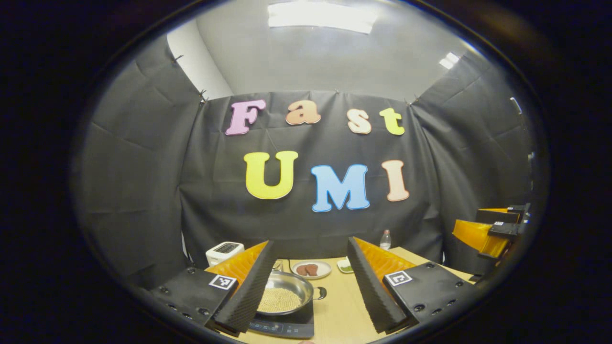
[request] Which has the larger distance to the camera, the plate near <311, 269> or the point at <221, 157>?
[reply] point at <221, 157>
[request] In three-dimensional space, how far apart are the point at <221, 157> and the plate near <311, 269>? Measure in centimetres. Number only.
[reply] 97.0
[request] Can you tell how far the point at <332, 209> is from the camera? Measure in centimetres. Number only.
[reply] 90.4
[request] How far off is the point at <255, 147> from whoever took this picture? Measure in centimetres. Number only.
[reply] 97.9
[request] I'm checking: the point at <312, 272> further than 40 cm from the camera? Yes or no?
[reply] Yes.
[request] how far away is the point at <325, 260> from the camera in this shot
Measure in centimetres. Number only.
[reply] 78.1
